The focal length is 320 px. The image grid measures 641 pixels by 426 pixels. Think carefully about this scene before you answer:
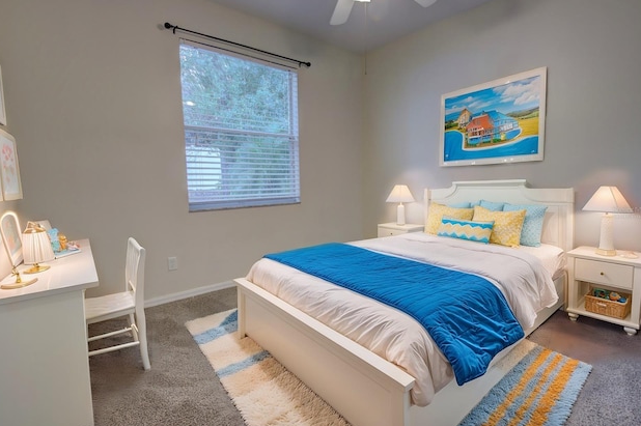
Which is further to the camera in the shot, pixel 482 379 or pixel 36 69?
pixel 36 69

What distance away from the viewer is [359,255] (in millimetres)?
2325

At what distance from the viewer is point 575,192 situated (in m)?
2.69

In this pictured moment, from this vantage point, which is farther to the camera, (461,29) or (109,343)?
(461,29)

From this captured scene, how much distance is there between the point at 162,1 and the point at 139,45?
467 mm

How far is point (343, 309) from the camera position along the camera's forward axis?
5.13 ft

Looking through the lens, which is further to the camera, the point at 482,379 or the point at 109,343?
the point at 109,343

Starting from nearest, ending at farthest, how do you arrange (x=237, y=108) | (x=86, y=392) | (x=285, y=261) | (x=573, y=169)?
(x=86, y=392), (x=285, y=261), (x=573, y=169), (x=237, y=108)

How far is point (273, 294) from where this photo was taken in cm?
205

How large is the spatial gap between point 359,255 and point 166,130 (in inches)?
82.7

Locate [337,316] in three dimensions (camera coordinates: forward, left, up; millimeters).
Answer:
(1572, -85, -517)

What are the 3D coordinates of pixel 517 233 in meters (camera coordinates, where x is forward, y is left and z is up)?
(2.62, -1.63, -0.17)

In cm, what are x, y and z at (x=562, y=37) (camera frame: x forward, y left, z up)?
(269, -206, 149)

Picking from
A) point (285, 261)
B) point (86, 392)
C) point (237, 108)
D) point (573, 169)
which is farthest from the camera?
point (237, 108)

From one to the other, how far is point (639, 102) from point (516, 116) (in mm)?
818

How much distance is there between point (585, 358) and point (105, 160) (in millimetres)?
3780

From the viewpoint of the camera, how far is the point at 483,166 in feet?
10.7

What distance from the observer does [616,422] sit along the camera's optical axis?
4.85 feet

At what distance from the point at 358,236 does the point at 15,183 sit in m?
3.65

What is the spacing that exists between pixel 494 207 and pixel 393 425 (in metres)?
2.36

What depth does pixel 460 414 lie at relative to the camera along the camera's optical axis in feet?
4.85

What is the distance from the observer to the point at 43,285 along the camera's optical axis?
1.40 metres

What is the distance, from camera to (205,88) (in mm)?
3097
